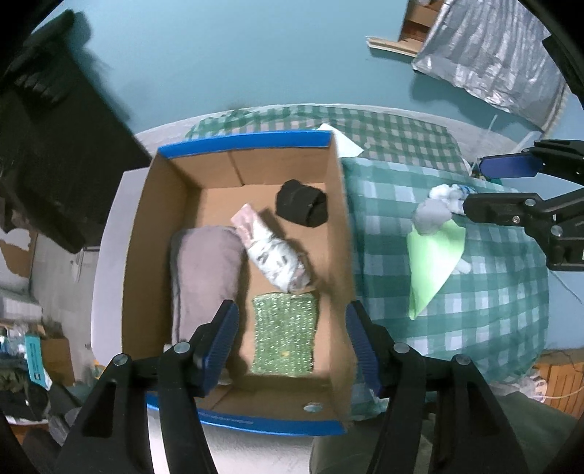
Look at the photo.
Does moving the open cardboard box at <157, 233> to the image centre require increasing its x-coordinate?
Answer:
yes
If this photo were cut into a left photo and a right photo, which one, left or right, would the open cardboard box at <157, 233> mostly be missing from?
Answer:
right
